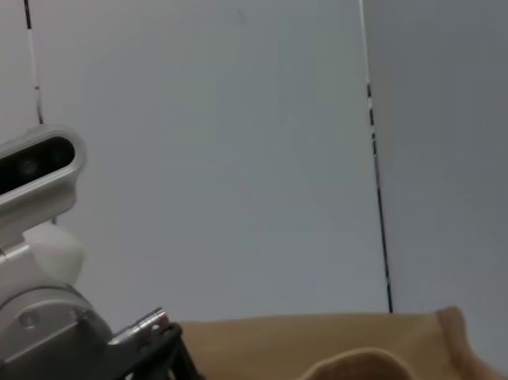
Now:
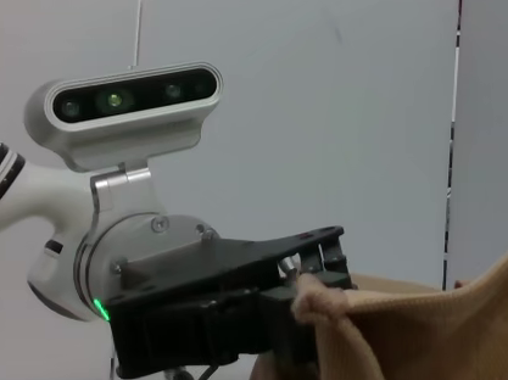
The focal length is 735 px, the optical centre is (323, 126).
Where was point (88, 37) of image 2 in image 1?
out of view
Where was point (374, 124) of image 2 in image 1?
[290, 97]
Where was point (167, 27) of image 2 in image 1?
[62, 37]
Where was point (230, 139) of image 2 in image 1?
[148, 137]
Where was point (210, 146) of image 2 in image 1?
[128, 148]
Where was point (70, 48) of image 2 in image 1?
out of view
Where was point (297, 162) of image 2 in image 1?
[220, 147]
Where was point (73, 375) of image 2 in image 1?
out of view
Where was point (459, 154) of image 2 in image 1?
[378, 111]
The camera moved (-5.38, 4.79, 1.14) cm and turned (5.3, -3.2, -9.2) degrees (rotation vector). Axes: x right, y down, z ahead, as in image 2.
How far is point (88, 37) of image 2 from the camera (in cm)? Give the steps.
In image 1: out of view, so can't triangulate
Depth ≈ 79.8 cm
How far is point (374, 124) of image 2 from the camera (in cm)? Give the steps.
In image 1: (290, 97)
Lens distortion: small
With the camera's turn undone = (290, 97) rotated by (-5.3, 3.2, 9.2) degrees = (331, 163)
Disparity in x = 331 - 374 = -43 px
Pixels from centre = 331 - 323 = 8 px
Depth = (focal length × move right - pixels from centre × move ahead) / disparity = (735 × (-5.38) - 8 × 1.14) / (-43) = (-3954.3 - 9.12) / (-43) = -3963.42 / (-43) = 92.2 cm
